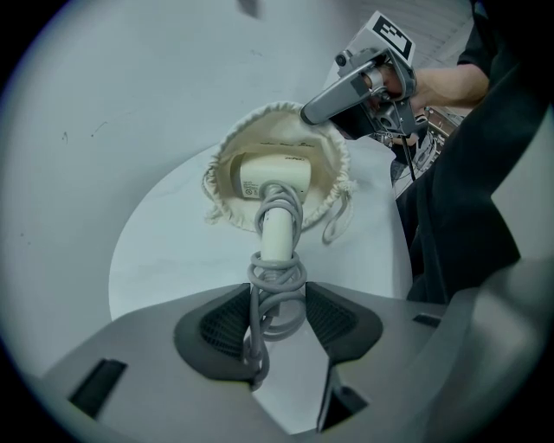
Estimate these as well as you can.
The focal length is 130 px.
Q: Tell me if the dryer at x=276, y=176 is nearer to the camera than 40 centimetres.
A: yes
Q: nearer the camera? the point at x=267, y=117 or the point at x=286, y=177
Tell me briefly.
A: The point at x=267, y=117 is closer.
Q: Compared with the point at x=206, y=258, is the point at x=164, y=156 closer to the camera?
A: no
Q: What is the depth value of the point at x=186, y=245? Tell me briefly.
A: I'd estimate 16.3 centimetres.
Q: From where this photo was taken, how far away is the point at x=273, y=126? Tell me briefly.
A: It's 15.0 centimetres away.
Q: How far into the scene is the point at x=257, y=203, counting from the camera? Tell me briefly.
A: It's 20.8 centimetres away.
